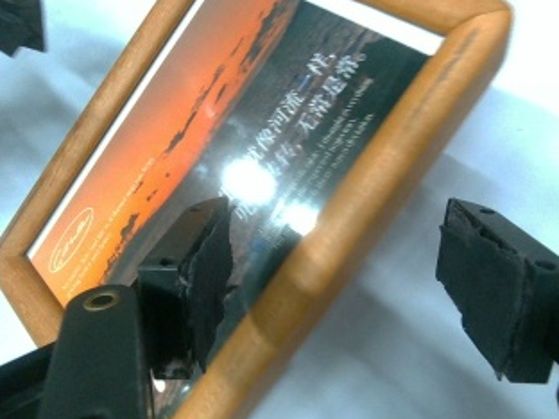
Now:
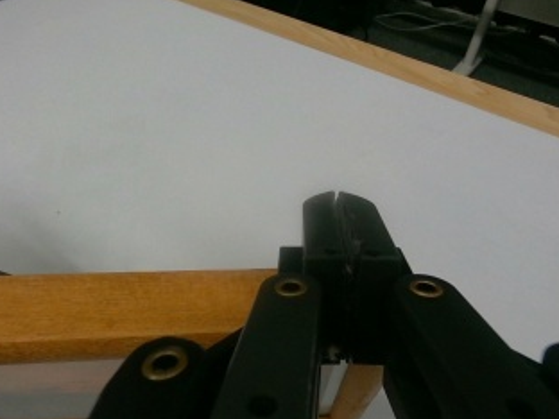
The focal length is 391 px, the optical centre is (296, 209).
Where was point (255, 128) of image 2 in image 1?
out of view
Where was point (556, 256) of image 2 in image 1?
out of view
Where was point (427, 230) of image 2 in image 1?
out of view
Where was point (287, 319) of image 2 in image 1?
on the gripper
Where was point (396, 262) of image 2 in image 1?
on the gripper
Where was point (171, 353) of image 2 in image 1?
on the gripper
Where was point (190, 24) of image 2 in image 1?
out of view
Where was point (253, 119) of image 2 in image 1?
out of view
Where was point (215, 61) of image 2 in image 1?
out of view
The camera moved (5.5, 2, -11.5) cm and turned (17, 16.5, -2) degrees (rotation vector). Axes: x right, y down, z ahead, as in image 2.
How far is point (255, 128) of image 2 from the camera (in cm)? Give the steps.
Match in image 1: out of view, so can't triangulate
Depth by eye ≈ 34.5 cm
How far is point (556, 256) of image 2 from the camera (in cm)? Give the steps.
Match in image 1: out of view, so can't triangulate
Depth by eye ≈ 26.5 cm
